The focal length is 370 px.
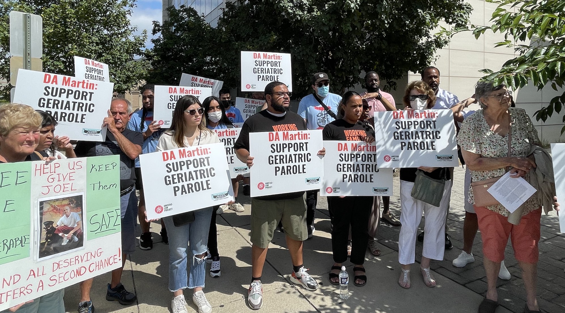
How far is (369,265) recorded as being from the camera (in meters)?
4.42

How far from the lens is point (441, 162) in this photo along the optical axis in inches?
150

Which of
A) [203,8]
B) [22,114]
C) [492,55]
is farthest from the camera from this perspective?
[203,8]

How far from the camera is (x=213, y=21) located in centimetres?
2281

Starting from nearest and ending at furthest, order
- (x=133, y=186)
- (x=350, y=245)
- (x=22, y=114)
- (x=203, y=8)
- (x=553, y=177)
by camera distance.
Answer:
(x=22, y=114) → (x=553, y=177) → (x=133, y=186) → (x=350, y=245) → (x=203, y=8)

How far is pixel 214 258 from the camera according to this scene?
13.9 ft

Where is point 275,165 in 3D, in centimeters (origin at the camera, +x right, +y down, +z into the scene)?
(-6, 9, 362)

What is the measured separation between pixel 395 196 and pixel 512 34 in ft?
16.7

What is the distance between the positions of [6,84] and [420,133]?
2491cm

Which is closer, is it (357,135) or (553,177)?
(553,177)

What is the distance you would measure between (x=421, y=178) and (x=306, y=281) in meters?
1.58

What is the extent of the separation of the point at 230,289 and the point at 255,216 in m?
0.87

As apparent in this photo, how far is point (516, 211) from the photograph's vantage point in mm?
3186

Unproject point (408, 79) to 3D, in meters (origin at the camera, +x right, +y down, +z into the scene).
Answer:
(4.38, -2.66, 12.88)

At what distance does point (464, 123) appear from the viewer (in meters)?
3.48

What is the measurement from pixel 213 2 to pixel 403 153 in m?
21.7

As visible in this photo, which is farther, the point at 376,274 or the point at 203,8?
the point at 203,8

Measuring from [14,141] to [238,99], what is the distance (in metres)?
5.37

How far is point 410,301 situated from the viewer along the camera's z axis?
3.62 meters

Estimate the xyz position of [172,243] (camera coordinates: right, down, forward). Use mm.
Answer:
(-985, 783, 3340)

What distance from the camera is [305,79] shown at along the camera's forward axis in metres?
10.1

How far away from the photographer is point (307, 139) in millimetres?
3746

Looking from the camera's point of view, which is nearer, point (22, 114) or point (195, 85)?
point (22, 114)
